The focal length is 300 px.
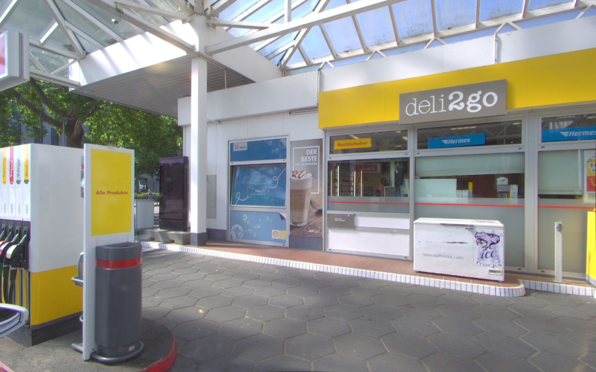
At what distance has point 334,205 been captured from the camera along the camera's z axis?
7.19m

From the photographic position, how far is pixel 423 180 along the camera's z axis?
20.7ft

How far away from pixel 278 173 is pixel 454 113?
426cm

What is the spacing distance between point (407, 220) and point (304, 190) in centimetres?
250

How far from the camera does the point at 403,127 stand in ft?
21.2

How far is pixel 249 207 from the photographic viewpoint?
27.4 ft

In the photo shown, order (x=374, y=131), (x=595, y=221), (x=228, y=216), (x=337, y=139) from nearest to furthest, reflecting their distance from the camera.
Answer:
(x=595, y=221)
(x=374, y=131)
(x=337, y=139)
(x=228, y=216)

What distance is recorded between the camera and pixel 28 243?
9.48 feet

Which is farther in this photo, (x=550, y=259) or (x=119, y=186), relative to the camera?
(x=550, y=259)

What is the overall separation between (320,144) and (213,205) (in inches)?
149

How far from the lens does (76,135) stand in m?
19.6

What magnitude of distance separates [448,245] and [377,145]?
483cm

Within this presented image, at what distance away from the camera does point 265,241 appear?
8.09 meters

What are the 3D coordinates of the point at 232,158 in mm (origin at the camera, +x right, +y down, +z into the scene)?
(-1874, -917, 8672)

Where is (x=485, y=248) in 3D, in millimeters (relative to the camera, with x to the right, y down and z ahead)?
(3035, 885, 4941)

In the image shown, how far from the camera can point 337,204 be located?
7129 mm

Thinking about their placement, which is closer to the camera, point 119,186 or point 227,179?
point 119,186

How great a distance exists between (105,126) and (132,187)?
31824 mm

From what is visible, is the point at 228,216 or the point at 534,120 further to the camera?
the point at 228,216

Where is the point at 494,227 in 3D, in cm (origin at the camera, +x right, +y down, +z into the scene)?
(316, 55, 493)

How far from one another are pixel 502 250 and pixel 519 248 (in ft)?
3.18

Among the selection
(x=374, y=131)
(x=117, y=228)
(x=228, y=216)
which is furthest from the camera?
(x=228, y=216)

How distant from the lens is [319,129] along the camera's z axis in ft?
24.1
